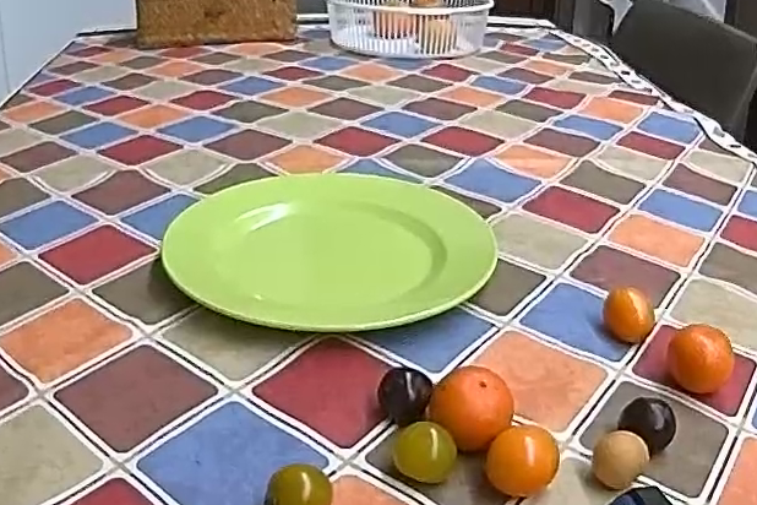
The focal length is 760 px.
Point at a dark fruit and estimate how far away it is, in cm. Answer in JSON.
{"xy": [406, 387], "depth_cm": 35.8}
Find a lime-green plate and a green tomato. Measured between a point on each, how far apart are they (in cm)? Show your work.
Lime-green plate: at (344, 255), depth: about 50.7 cm
Green tomato: at (425, 454), depth: about 32.1 cm
Difference across the image: about 9.5 cm
Depth difference = 50.7 - 32.1 = 18.6 cm
Total distance = sqrt(difference across the image^2 + depth difference^2) = sqrt(9.5^2 + 18.6^2) = 20.9 cm
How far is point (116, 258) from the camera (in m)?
0.526
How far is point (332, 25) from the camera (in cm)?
109.2
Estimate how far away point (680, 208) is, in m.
0.585
